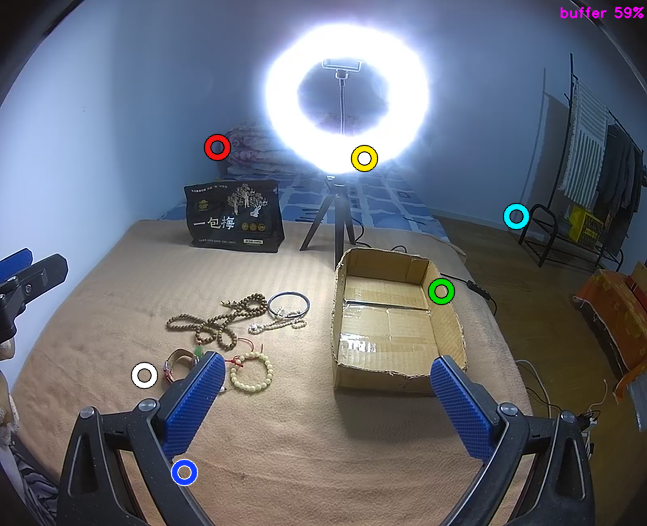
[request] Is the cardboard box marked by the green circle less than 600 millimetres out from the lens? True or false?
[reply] True
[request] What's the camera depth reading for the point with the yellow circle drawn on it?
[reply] 404 millimetres
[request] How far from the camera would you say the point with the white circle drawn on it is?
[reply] 276 millimetres
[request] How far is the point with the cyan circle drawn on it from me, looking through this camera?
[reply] 1624 millimetres
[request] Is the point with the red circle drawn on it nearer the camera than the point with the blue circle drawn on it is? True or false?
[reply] False
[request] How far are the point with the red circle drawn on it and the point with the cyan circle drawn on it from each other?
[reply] 2281 millimetres
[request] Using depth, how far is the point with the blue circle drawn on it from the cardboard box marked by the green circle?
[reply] 451 millimetres
